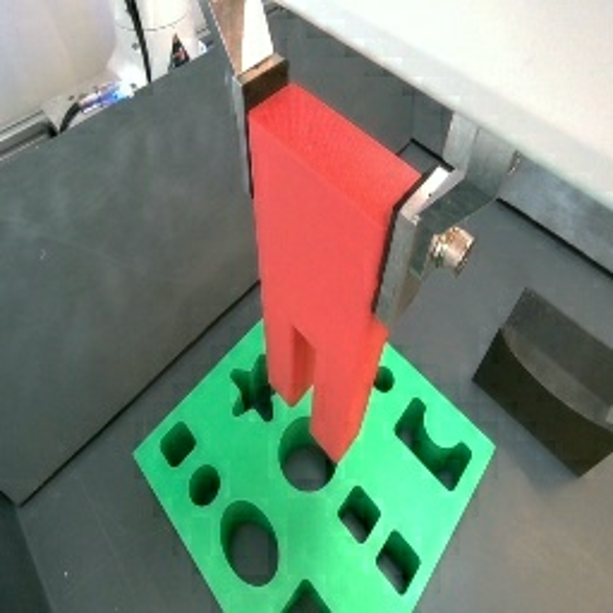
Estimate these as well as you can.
1. Judging from the image, how far is the red block at (324,240) from the green board at (228,492)?
23.3 centimetres
2. Could you estimate how far the green board at (228,492) is from the camera?
31.5 centimetres
3. Could you tell me how far apart the spot at pixel (508,592) and the spot at pixel (250,243) really are?
37.5 centimetres
4. Is the gap between the camera and the red block at (324,240) smaller than 30 centimetres? Write 1 for yes and 0 for no.
1
5. Range to the spot at pixel (250,243)?
46.7 centimetres
6. Range to the spot at pixel (324,262)?
14.4 centimetres
